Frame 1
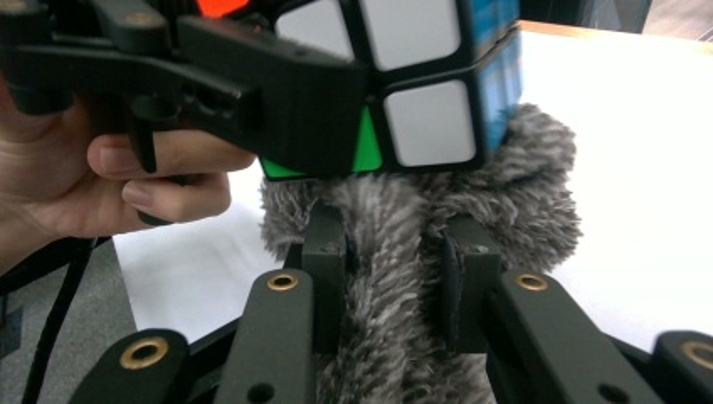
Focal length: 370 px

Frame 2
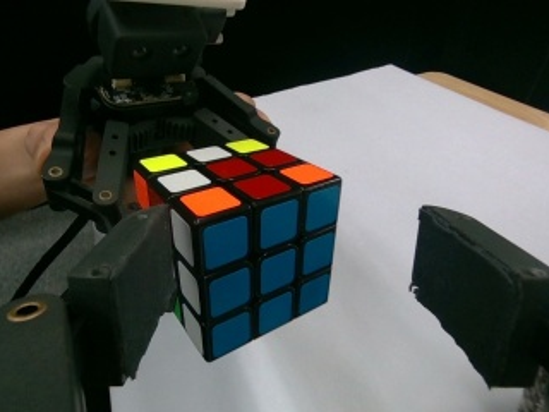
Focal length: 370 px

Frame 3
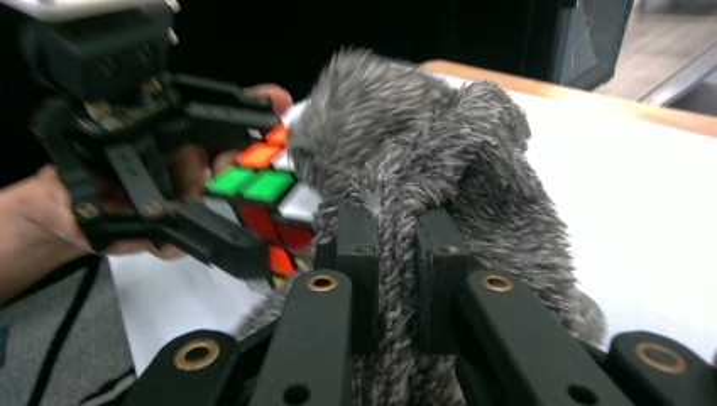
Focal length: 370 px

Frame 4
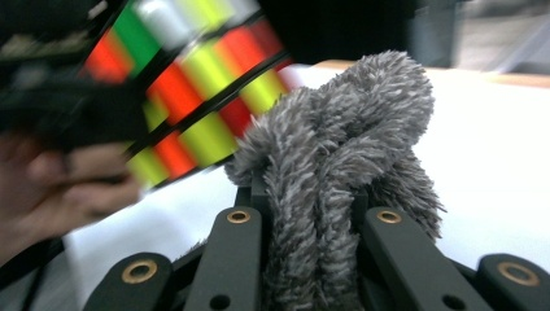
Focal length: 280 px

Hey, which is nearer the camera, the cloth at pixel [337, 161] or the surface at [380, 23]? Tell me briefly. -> The cloth at pixel [337, 161] is nearer.
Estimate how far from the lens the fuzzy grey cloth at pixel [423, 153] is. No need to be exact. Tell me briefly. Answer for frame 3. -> 0.10 m, roughly.
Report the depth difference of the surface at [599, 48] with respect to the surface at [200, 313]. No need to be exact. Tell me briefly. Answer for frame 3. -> The surface at [599, 48] sits 1.49 m further back.
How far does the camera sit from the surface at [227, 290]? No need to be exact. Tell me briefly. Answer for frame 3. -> 0.30 m.
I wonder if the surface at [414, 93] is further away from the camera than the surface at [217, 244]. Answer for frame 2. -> yes
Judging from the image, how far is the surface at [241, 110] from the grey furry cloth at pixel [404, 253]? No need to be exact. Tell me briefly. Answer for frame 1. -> 0.04 m or so.
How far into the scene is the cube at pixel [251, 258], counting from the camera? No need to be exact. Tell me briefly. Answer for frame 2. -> Its depth is about 0.12 m.
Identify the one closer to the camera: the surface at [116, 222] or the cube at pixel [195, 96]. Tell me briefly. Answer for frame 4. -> The cube at pixel [195, 96], by the look of it.
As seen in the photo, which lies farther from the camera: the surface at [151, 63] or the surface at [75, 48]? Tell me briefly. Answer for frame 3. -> Farther: the surface at [151, 63]
